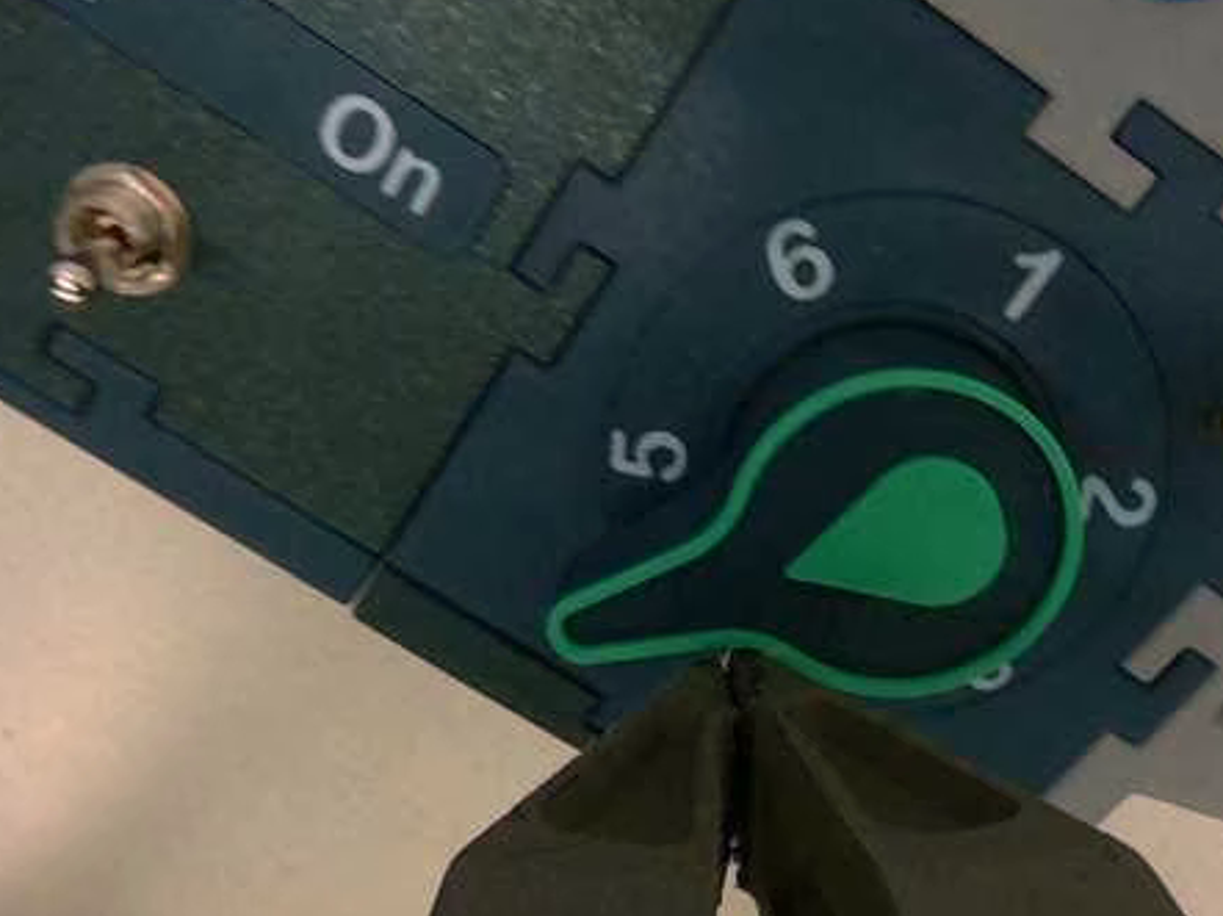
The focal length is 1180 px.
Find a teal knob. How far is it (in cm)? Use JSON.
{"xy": [906, 529], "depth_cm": 13.6}
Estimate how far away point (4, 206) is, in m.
0.151
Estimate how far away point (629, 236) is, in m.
0.146
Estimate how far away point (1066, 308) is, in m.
0.145
